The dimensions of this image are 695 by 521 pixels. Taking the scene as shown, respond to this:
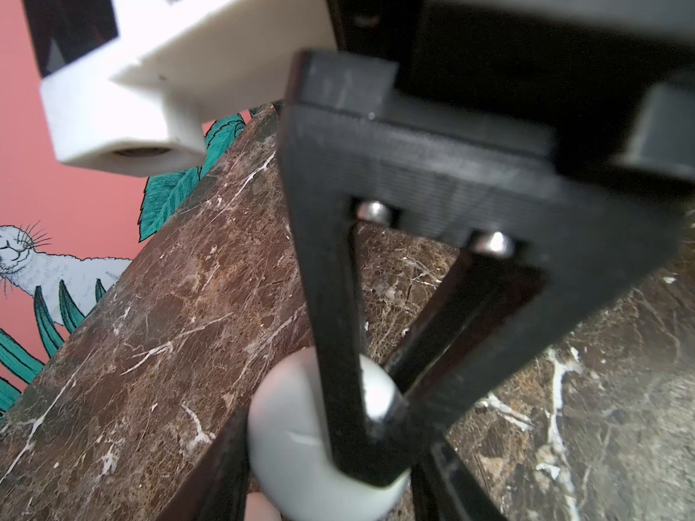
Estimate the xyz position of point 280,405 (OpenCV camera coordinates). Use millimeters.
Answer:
(-19, 37, 81)

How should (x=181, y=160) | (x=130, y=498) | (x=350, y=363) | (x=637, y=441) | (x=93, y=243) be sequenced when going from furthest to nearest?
(x=93, y=243), (x=130, y=498), (x=637, y=441), (x=181, y=160), (x=350, y=363)

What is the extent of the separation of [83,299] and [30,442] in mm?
207

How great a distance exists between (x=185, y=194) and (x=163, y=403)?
410 mm

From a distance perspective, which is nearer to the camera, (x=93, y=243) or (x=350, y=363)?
(x=350, y=363)

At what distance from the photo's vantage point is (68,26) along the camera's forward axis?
64 millimetres

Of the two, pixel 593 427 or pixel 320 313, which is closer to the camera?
pixel 320 313

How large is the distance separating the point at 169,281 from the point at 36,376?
9.48 inches

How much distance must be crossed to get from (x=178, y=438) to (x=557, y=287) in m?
0.372

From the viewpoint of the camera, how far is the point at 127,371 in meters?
0.375

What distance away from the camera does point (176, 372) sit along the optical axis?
350 millimetres

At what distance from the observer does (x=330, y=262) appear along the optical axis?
0.187 feet

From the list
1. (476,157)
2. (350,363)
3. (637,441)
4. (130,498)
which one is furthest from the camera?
(130,498)

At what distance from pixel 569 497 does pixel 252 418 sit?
228 millimetres

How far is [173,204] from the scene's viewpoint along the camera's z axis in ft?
1.921

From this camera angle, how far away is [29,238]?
0.418 m

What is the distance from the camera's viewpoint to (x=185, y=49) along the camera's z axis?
65mm

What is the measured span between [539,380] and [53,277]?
2.155ft

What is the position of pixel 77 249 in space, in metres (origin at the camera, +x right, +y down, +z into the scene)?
(-0.451, -0.017, 0.469)

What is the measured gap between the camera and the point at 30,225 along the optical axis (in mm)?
416

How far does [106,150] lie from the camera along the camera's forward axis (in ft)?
0.237

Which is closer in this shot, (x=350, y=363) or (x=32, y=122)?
(x=350, y=363)

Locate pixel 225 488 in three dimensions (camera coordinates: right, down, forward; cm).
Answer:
(-3.1, 5.4, 7.4)
